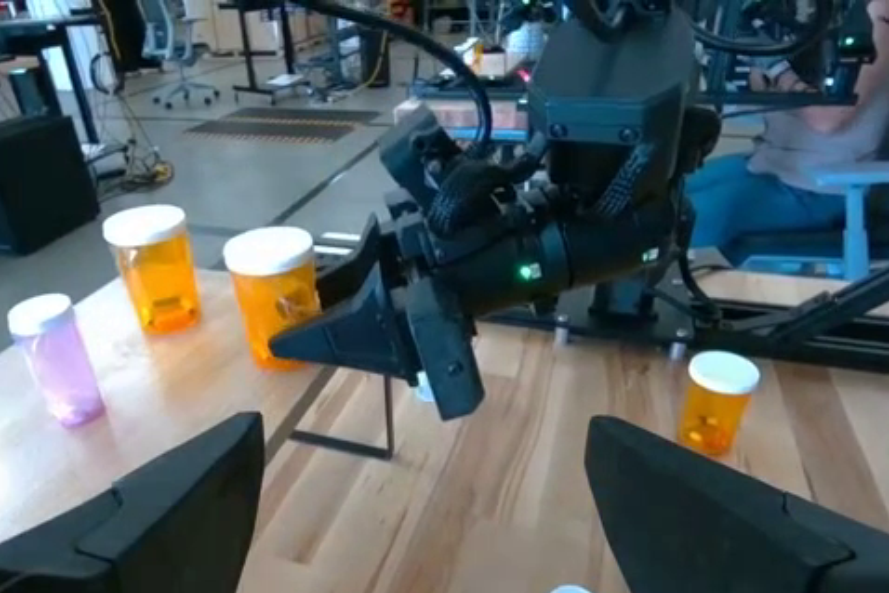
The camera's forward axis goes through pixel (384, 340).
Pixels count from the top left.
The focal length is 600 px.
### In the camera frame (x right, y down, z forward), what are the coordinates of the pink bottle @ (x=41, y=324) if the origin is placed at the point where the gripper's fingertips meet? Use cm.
(-16.4, -2.6, 16.0)

